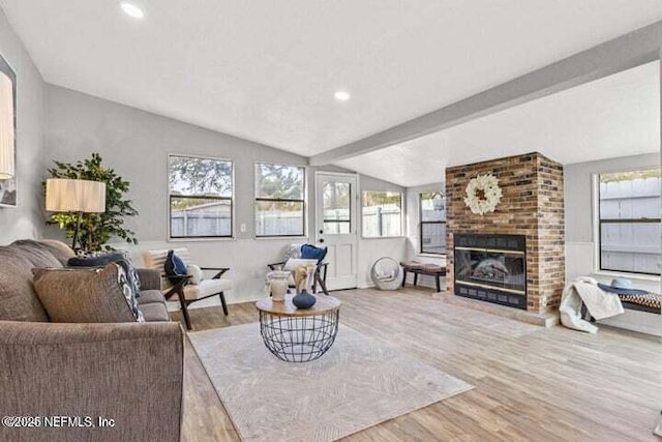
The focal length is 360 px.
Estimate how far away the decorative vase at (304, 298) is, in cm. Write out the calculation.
Edge pixels: (311, 293), (297, 308)
Actual span ≈ 16.4 cm
Span in the image = √((311 - 297)² + (308 - 293)²) = 21 px
Distance from the camera = focal length × actual span / span in the image = 360 × 16.4 / 21 = 281.1 cm
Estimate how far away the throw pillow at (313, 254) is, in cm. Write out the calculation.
Edge pixels: (300, 249), (327, 254)
Actual span ≈ 39.3 cm
Span in the image = √((327 - 300)² + (254 - 249)²) = 27 px
Distance from the camera = focal length × actual span / span in the image = 360 × 39.3 / 27 = 524.0 cm
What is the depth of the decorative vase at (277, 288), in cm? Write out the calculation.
Edge pixels: (277, 270), (277, 301)
Actual span ≈ 26.3 cm
Span in the image = 301 - 270 = 31 px
Distance from the camera = focal length × actual span / span in the image = 360 × 26.3 / 31 = 305.4 cm
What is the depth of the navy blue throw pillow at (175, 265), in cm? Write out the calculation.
Edge pixels: (168, 251), (180, 280)
Actual span ≈ 34.4 cm
Span in the image = √((180 - 168)² + (280 - 251)²) = 31 px
Distance from the camera = focal length × actual span / span in the image = 360 × 34.4 / 31 = 399.5 cm
